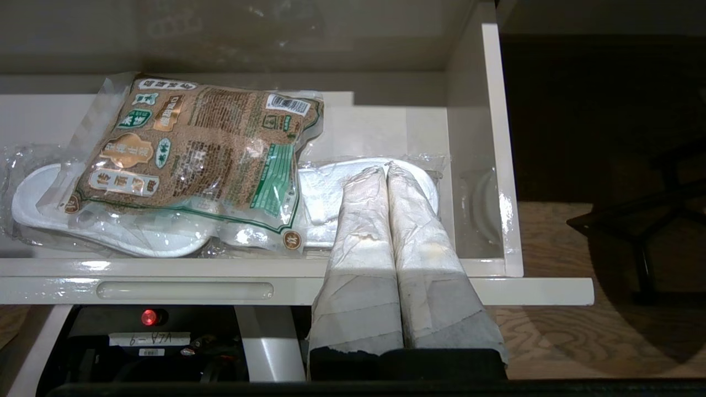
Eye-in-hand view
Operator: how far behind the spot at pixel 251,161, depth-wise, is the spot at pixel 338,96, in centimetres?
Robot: 7.2
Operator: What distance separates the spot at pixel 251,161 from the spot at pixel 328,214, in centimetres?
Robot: 11.2
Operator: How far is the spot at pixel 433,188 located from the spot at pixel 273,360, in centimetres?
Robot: 37.2
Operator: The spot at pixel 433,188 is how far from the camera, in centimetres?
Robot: 43.0
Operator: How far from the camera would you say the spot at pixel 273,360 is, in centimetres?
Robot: 56.2
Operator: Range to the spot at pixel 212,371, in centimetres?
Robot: 56.8
